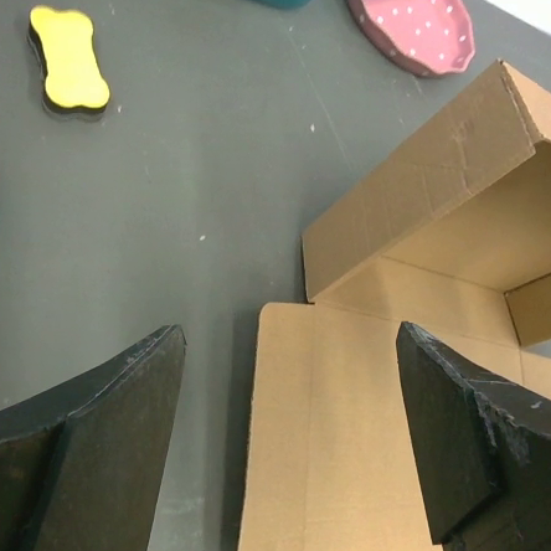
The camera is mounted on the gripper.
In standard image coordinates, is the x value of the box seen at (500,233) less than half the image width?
No
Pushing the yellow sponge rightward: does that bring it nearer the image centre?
Yes
